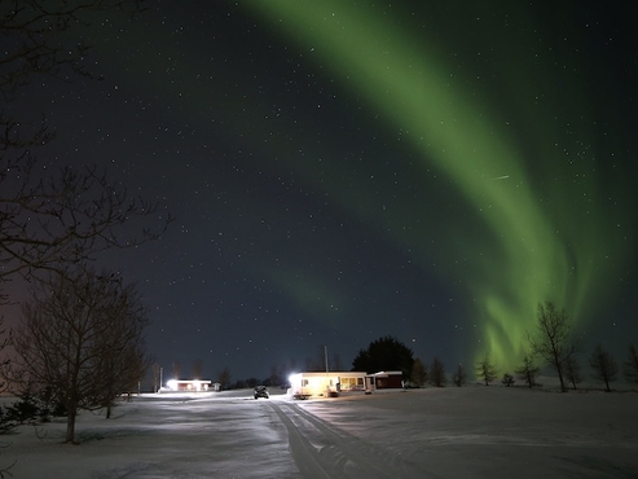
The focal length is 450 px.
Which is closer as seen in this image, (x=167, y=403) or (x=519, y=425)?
(x=519, y=425)

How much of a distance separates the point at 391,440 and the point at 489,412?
17296 millimetres

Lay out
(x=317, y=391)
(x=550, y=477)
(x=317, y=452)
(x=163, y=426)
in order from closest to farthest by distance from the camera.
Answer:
1. (x=550, y=477)
2. (x=317, y=452)
3. (x=163, y=426)
4. (x=317, y=391)

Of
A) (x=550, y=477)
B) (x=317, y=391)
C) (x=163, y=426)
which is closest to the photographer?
(x=550, y=477)

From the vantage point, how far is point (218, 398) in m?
67.5

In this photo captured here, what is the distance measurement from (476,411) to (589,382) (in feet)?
192

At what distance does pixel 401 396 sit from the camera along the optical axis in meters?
49.8

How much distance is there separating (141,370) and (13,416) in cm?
1059

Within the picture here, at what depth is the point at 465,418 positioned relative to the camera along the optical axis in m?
25.6

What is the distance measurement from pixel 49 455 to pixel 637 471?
16628mm

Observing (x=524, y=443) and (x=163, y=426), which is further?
(x=163, y=426)

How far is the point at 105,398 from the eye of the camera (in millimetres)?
19265

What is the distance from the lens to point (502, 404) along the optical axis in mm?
36691

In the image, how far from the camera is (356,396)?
57336 millimetres

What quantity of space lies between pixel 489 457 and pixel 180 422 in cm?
2022

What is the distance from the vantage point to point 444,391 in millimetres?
53819

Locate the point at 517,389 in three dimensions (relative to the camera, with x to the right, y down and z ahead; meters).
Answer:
(25.39, 19.11, 58.12)

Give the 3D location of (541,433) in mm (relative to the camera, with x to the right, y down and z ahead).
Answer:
(8747, 7586, 17809)

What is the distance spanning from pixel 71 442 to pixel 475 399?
35842 mm

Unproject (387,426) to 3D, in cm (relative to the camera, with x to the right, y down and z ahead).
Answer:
(320, 869, 2115)

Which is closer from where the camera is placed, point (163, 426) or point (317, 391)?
point (163, 426)

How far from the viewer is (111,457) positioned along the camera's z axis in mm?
14042

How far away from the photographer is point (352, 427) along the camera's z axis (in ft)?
68.1
